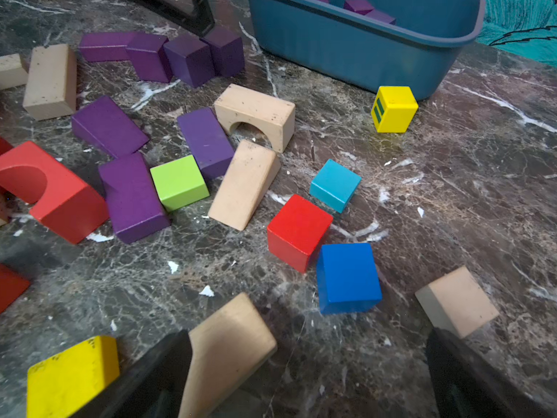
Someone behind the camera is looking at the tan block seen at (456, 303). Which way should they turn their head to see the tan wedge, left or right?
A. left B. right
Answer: A
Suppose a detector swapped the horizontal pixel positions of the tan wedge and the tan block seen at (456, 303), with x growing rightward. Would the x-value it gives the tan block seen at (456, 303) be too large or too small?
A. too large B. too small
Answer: B
